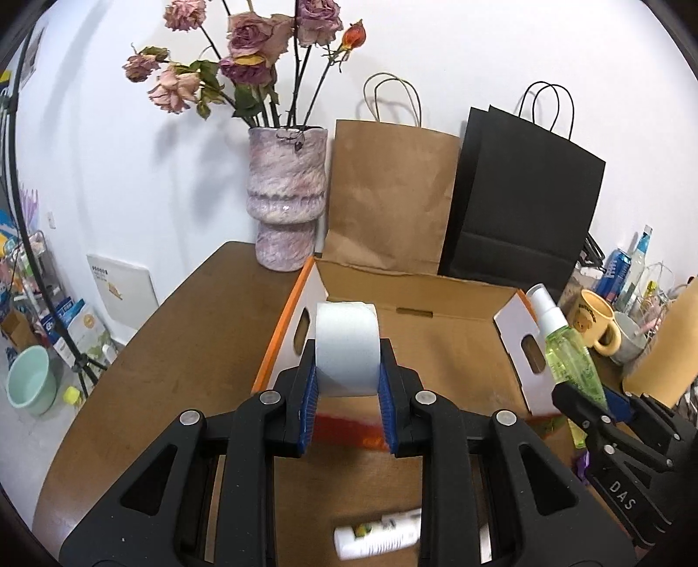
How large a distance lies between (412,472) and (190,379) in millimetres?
249

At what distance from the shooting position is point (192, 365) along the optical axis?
26.4cm

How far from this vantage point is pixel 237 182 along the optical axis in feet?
1.61

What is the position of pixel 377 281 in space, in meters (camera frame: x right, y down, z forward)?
(0.042, 0.006, 0.376)

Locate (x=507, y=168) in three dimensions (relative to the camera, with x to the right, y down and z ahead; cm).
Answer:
(23.2, -15.8, 31.7)

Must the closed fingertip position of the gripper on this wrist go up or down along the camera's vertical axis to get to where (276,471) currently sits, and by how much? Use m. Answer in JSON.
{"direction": "down", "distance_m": 0.135}

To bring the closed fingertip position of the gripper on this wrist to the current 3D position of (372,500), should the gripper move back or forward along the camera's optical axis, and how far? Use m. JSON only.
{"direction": "forward", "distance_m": 0.038}

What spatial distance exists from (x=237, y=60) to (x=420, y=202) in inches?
12.95

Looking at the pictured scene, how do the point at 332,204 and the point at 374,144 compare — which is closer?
the point at 374,144

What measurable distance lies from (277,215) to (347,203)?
12.1 centimetres

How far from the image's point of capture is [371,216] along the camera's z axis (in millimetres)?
430

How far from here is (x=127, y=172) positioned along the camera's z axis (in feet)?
1.63

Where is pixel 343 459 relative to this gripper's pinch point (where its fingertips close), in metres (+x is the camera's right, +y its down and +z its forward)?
(-0.004, 0.131, 0.072)

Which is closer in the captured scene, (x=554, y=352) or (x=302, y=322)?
(x=554, y=352)

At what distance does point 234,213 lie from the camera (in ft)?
1.73

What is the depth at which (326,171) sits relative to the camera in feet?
1.45

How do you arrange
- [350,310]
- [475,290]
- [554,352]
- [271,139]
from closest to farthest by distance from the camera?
[350,310] < [554,352] < [271,139] < [475,290]

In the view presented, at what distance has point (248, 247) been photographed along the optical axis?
51.6 centimetres

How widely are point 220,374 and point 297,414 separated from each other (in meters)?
0.24

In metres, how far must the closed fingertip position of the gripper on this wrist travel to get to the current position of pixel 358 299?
0.27

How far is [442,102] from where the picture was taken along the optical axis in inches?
14.48

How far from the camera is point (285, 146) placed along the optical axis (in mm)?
332

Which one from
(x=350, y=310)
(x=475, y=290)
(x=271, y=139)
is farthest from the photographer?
(x=475, y=290)

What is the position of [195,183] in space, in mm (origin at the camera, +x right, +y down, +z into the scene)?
(-335, -206, 501)

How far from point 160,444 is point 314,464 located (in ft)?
0.64

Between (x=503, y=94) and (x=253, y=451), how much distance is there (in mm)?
546
